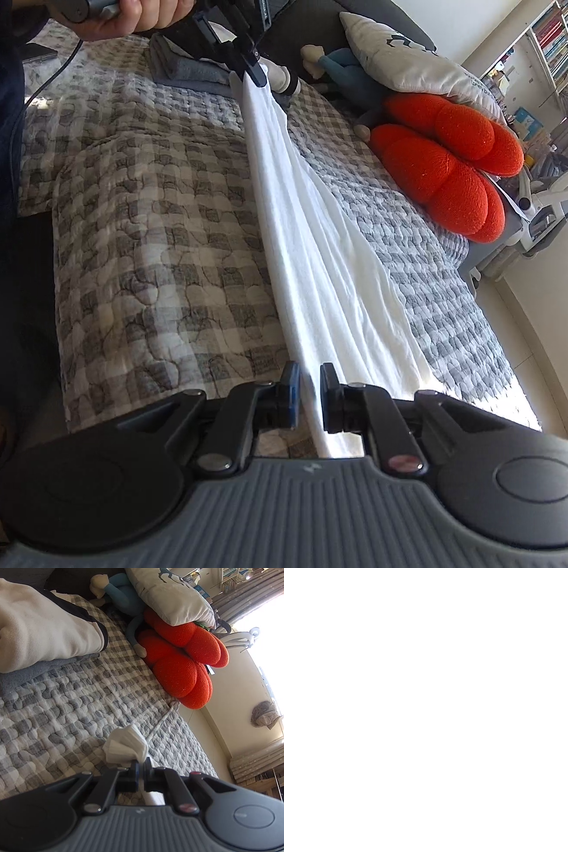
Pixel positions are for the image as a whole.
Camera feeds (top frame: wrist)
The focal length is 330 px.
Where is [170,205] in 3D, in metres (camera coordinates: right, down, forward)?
(-0.085, -0.058, 0.227)

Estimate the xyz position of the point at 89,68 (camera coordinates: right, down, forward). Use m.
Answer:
(-0.282, -0.303, 0.321)

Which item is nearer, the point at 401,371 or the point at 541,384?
the point at 401,371

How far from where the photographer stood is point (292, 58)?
0.670 metres

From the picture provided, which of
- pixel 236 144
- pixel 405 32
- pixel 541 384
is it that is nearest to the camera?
pixel 236 144

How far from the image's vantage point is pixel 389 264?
357mm

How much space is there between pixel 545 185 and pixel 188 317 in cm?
144.7

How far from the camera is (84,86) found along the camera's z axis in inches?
11.33

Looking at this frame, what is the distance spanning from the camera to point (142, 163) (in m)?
0.237

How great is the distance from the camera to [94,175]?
0.231 metres

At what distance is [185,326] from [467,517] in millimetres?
162

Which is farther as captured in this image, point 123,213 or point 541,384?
point 541,384

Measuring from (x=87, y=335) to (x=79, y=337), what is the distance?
0.010 metres

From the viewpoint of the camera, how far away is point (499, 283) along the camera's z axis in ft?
6.278

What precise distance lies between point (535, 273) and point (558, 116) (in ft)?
3.756

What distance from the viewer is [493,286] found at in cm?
190.4

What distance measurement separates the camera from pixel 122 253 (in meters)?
0.188
